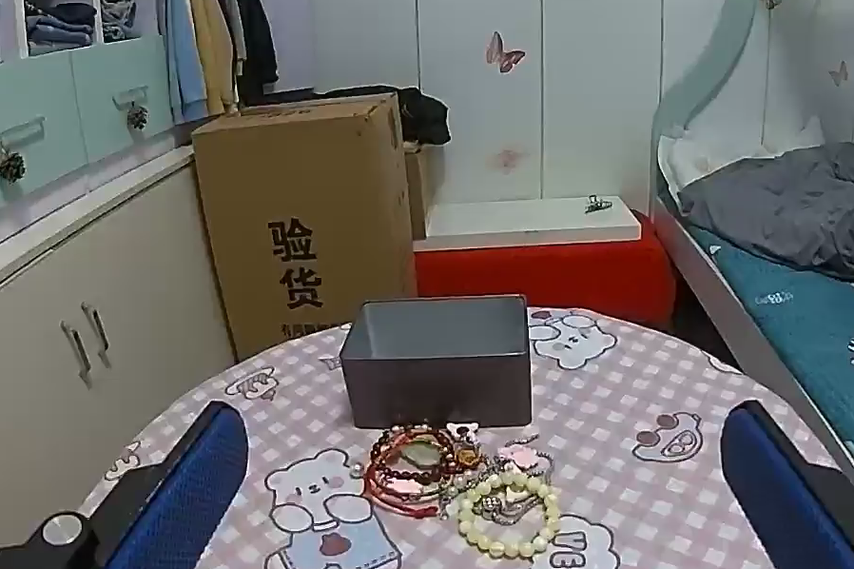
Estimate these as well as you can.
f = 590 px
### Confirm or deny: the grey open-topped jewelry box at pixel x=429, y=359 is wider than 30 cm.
No.

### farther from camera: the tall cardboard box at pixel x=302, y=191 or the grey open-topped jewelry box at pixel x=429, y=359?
The tall cardboard box.

